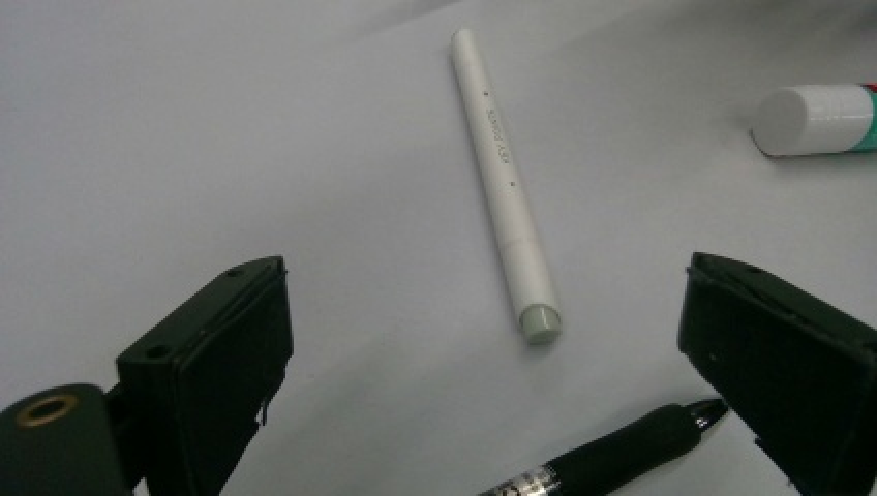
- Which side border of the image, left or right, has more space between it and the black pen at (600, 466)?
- left
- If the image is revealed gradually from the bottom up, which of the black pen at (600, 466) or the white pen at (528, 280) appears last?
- the white pen
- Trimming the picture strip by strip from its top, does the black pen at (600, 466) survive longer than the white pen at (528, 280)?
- yes
